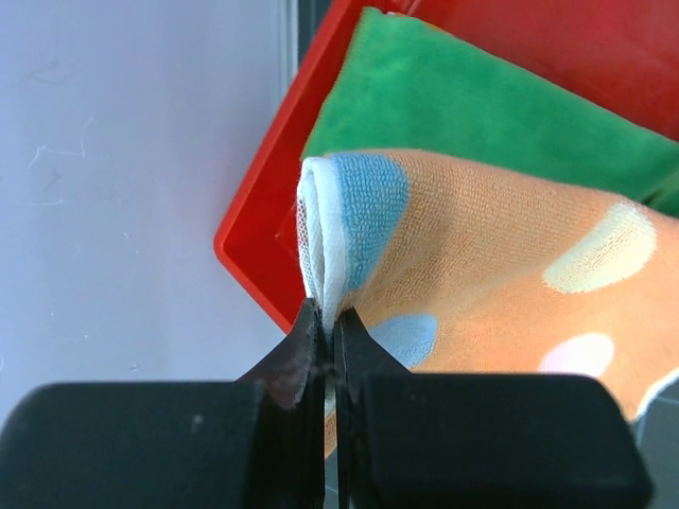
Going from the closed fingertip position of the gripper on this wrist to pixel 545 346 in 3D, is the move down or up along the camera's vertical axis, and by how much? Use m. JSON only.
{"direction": "down", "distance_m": 0.026}

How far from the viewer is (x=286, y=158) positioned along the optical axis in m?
0.381

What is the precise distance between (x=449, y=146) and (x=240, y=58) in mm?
250

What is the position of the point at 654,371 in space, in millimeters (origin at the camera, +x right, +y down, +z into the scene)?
(151, 55, 198)

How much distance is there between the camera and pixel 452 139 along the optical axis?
1.012 ft

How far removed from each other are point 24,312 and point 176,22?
0.268 metres

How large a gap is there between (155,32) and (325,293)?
1.110ft

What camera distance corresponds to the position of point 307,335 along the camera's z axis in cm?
10.5

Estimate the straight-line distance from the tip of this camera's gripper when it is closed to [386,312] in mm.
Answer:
22

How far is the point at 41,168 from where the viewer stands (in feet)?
0.955

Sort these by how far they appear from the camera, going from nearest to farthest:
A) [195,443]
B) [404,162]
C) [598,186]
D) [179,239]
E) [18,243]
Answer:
1. [195,443]
2. [404,162]
3. [598,186]
4. [18,243]
5. [179,239]

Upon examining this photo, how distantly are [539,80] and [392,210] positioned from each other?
221mm

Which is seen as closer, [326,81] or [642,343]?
[642,343]

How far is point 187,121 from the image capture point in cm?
38.6

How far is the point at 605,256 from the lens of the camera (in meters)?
0.177

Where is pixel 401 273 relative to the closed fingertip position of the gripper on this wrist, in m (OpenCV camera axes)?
(0.025, -0.012, -0.002)

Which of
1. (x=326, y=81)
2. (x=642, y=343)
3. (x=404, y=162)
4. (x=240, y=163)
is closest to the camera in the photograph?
(x=404, y=162)

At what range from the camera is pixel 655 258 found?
6.99 inches

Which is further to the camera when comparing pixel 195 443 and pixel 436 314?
pixel 436 314

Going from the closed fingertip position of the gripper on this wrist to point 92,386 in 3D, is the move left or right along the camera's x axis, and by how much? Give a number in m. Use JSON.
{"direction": "left", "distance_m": 0.017}

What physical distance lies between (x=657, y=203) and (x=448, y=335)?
168 millimetres

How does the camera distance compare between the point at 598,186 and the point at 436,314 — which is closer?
the point at 436,314

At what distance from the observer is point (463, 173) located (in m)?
0.146

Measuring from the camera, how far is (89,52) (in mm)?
306

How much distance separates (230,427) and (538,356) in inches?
8.09

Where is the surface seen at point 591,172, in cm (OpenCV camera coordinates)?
(16.2, -5.4, 26.6)

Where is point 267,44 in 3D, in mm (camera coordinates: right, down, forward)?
(-80, -235, 456)
